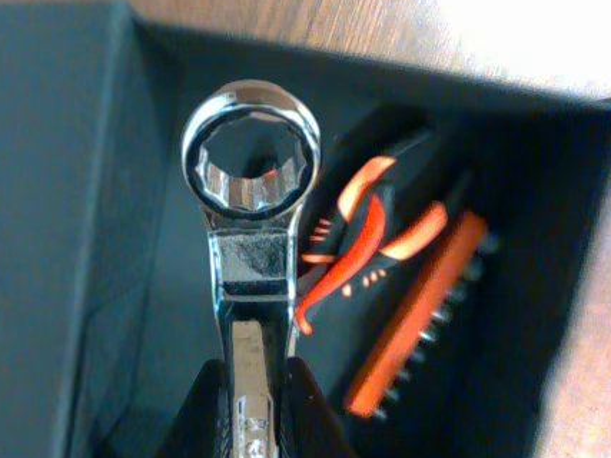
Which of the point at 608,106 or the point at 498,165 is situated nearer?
the point at 608,106

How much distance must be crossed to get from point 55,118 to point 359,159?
0.15 meters

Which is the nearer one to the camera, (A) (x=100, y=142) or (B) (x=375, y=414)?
(A) (x=100, y=142)

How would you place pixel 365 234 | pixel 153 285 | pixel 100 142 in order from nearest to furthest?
1. pixel 100 142
2. pixel 365 234
3. pixel 153 285

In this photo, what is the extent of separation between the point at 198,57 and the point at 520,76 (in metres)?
0.17

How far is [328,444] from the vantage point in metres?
0.06

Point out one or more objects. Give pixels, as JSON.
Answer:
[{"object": "chrome ring wrench", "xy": [256, 264]}]

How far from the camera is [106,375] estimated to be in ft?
0.69

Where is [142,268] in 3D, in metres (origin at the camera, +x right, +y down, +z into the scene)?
(-0.084, 0.020, 0.233)

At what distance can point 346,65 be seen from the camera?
0.636 ft

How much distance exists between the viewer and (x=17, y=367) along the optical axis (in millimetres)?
184

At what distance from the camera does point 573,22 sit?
0.25m

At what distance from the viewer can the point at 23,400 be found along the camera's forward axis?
0.602 ft

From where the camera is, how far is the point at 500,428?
207 mm

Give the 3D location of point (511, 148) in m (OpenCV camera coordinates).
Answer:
(0.104, -0.041, 0.247)

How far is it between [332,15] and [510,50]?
93 mm

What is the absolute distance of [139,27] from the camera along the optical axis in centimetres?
17.1

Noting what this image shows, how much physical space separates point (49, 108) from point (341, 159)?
14.1 cm
